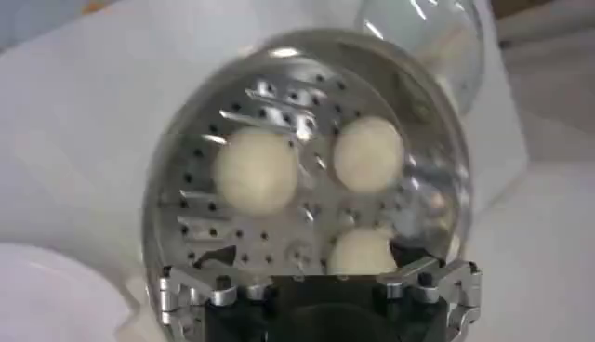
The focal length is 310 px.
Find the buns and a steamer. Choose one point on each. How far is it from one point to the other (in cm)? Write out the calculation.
Buns: at (257, 169), depth ≈ 23.9 cm
Steamer: at (168, 214), depth ≈ 26.2 cm
Offset across the image ≈ 8.8 cm
Depth offset = 26.2 - 23.9 = 2.3 cm
Total distance = sqrt(offset across the image^2 + depth offset^2) = sqrt(8.8^2 + 2.3^2) = 9.1 cm
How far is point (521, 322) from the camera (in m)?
0.423
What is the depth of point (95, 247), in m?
0.370
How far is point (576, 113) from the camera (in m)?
0.751
